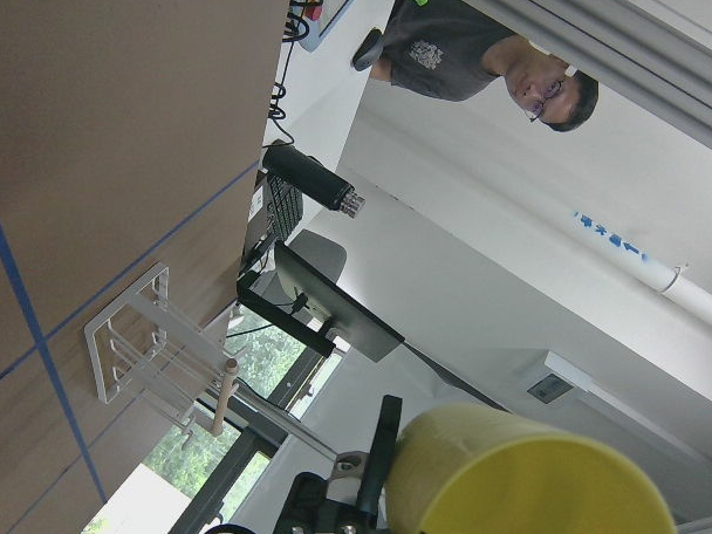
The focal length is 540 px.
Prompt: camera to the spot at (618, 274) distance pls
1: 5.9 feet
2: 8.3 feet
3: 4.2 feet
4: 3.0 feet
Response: 2

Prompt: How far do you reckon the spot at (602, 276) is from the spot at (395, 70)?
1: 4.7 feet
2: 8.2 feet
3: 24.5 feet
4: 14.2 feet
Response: 1

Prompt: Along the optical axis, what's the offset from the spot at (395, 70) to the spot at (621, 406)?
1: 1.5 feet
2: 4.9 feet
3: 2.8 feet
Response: 3

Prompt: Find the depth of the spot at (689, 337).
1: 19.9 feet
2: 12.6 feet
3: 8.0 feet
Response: 3

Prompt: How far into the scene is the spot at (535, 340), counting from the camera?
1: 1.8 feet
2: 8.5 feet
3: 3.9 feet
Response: 2

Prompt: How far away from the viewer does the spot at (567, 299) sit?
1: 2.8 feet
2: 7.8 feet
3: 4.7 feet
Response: 2

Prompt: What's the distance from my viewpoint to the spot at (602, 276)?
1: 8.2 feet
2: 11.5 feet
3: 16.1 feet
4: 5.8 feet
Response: 1

